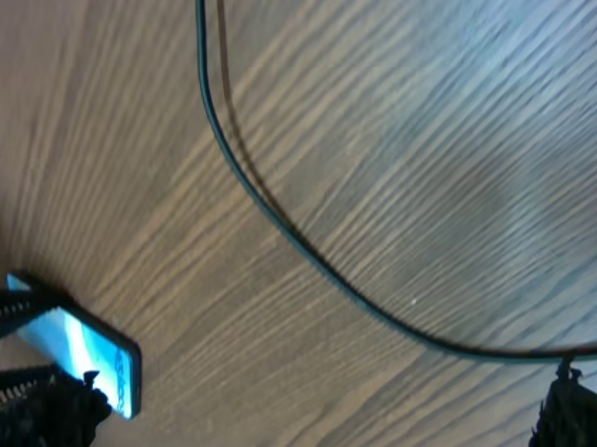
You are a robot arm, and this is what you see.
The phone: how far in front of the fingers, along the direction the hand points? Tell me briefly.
Close to 237 mm.
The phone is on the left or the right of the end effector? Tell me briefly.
Confirmed: left.
